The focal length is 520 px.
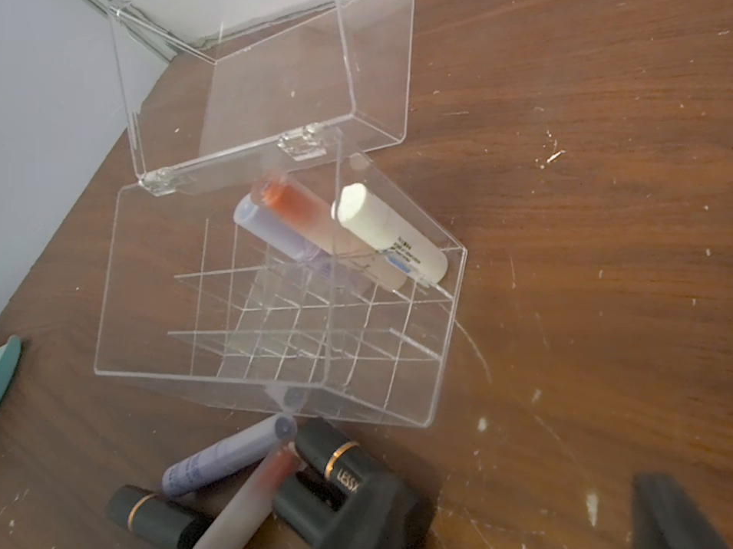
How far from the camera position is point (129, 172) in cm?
68.9

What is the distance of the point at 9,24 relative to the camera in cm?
71.9

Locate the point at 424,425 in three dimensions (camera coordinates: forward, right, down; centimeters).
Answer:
(25.5, 3.0, 6.6)

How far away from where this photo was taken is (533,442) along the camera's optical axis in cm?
21.7

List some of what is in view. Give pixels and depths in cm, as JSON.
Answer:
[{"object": "white lipstick", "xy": [391, 244], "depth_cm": 25.8}]

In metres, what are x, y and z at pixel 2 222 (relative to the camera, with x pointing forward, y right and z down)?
(0.742, -0.422, -0.067)

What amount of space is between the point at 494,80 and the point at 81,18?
2.181ft

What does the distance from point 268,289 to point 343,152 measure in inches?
6.69

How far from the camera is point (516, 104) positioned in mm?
302

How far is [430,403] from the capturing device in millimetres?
256

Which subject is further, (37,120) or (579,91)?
(37,120)

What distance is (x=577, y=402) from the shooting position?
8.23 inches

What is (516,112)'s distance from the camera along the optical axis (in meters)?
0.299

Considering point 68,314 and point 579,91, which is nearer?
point 579,91

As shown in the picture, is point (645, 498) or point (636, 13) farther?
point (636, 13)

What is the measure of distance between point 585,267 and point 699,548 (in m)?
0.176

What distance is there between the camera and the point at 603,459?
194 mm

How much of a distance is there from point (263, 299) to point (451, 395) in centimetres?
17.4
